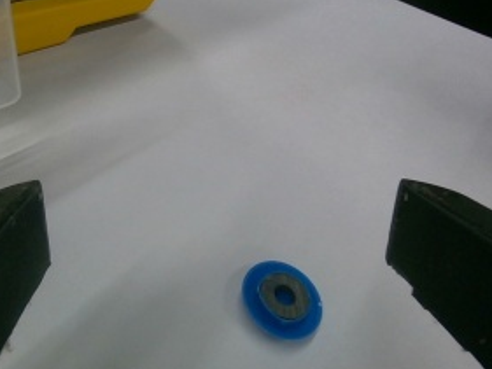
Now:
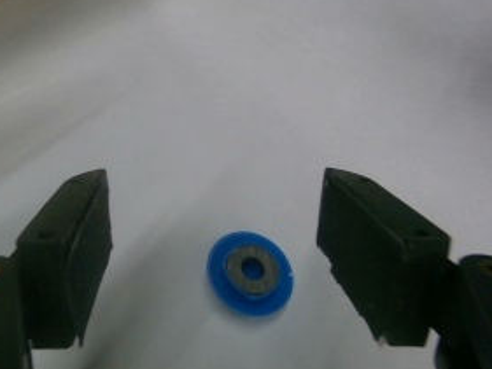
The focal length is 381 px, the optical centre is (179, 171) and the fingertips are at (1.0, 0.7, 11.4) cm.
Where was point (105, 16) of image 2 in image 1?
[154, 65]
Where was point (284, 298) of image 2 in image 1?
[314, 325]
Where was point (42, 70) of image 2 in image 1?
[98, 107]
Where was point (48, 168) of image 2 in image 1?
[96, 193]
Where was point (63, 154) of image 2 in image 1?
[110, 182]
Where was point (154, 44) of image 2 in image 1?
[196, 91]
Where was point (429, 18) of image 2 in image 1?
[452, 84]
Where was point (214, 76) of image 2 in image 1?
[248, 121]
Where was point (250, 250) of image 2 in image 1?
[282, 278]
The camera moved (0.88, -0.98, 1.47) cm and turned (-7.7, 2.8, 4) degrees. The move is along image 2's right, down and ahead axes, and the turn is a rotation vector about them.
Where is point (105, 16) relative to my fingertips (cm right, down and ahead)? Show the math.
In image 1: (154, 65)
Lens distortion: small
Without the rotation = (154, 65) rotated by (7.7, -2.8, -4) degrees = (124, 9)
Disparity in x = 124 - 105 = 19 px
Pixels from centre = 124 - 179 = -55 px
Depth = (focal length * move right - pixels from centre * move ahead) / disparity = (381 * 0.88 - (-55) * 1.47) / 19 = (335.28 - (-80.85)) / 19 = 416.13 / 19 = 21.9 cm
Right of the camera = (x - centre x) * depth / focal length = (105 - 179) * 21.9 / 381 = -4.3 cm
Down from the camera = (y - centre y) * depth / focal length = (16 - 171) * 21.9 / 381 = -8.9 cm
Offset = (right, down, depth) - fingertips = (-4.3, -8.9, 21.9) - (1.0, 0.7, 11.4) = (-5.3, -9.6, 10.5) cm
If I closed now, would that point be between the fingertips? no
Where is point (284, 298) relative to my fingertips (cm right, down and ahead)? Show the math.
In image 1: (314, 325)
Lens distortion: small
Without the rotation = (314, 325) rotated by (7.7, -2.8, -4) degrees = (296, 258)
Disparity in y = 258 - 298 = -40 px
Pixels from centre = 258 - 171 = 87 px
Depth = (focal length * move down - pixels from centre * move ahead) / disparity = (381 * (-0.98) - 87 * 1.47) / (-40) = (-373.38 - 127.89) / (-40) = -501.27 / (-40) = 12.5 cm
Right of the camera = (x - centre x) * depth / focal length = (284 - 179) * 12.5 / 381 = 3.4 cm
Down from the camera = (y - centre y) * depth / focal length = (298 - 171) * 12.5 / 381 = 4.2 cm
Offset = (right, down, depth) - fingertips = (3.4, 4.2, 12.5) - (1.0, 0.7, 11.4) = (2.4, 3.5, 1.1) cm
If I closed now, would that point be between the fingertips? no
